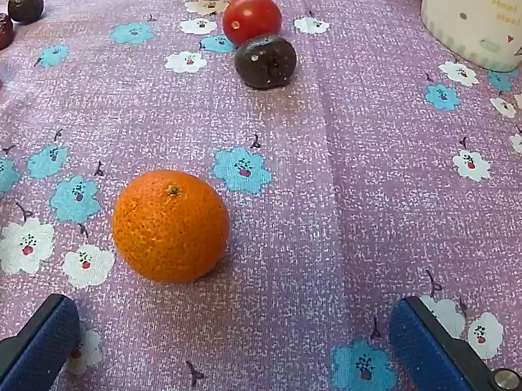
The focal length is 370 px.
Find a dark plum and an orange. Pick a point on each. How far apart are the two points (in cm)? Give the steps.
Dark plum: at (266, 61), depth ≈ 15.5 cm
Orange: at (171, 225), depth ≈ 9.8 cm
Offset in the image plane ≈ 7.3 cm
Depth offset = 15.5 − 9.8 = 5.7 cm
Total distance = √(offset in the image plane² + depth offset²) = √(7.3² + 5.7²) = 9.3 cm
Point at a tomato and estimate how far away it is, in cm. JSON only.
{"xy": [251, 19], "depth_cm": 16.3}
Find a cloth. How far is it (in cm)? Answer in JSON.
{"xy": [355, 164], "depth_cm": 14.3}
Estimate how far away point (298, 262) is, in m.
0.121
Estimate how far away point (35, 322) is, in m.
0.087
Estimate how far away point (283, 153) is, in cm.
14.6
